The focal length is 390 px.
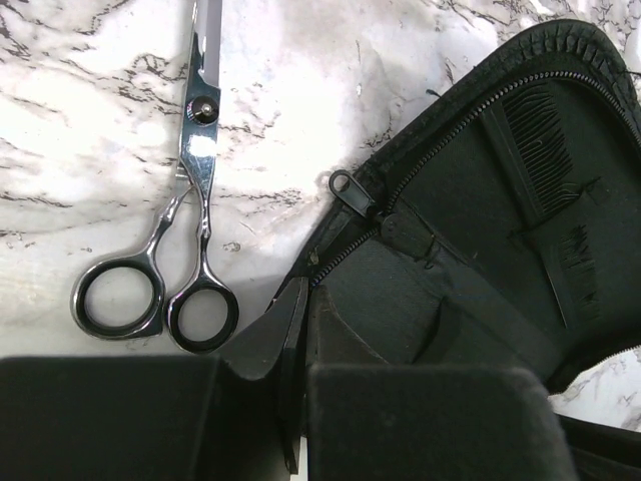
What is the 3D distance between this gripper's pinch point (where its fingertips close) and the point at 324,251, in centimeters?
1.8

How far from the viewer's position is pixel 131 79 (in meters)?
0.116

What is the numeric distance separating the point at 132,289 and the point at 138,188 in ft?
0.105

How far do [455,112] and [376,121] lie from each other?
0.119 feet

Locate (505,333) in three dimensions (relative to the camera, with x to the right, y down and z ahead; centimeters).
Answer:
(9.8, 4.7, 20.9)

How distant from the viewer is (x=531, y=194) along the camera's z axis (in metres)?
0.166

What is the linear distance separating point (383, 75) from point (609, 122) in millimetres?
89

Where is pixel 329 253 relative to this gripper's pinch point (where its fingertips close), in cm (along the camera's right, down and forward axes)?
(0.9, -1.6, 0.3)

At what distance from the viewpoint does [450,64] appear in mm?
180

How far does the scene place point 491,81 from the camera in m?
0.132

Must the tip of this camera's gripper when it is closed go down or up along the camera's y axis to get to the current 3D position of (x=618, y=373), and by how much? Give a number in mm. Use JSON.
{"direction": "down", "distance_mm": 88}

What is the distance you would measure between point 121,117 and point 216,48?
0.038 m

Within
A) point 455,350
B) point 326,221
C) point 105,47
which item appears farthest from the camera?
point 455,350

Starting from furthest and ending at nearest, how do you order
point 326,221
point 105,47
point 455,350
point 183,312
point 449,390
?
point 455,350
point 326,221
point 183,312
point 105,47
point 449,390

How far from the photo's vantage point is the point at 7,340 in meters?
0.110

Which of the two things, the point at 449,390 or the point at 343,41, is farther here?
the point at 343,41

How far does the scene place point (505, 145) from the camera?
15.1 cm

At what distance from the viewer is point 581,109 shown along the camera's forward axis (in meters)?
0.146

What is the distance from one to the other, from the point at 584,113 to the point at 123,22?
16.2 centimetres

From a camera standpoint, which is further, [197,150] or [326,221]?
[326,221]

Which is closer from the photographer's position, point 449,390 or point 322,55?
point 449,390

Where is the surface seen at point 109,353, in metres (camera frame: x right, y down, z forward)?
(-0.068, 0.035, 0.125)

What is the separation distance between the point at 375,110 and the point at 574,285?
0.455 feet

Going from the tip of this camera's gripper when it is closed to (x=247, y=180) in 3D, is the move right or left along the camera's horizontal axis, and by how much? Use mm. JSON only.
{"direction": "left", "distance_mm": 20}

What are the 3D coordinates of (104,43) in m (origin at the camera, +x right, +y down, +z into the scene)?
(-0.063, -0.058, 0.112)

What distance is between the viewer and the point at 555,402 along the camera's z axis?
0.278 meters

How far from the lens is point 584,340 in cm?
23.0
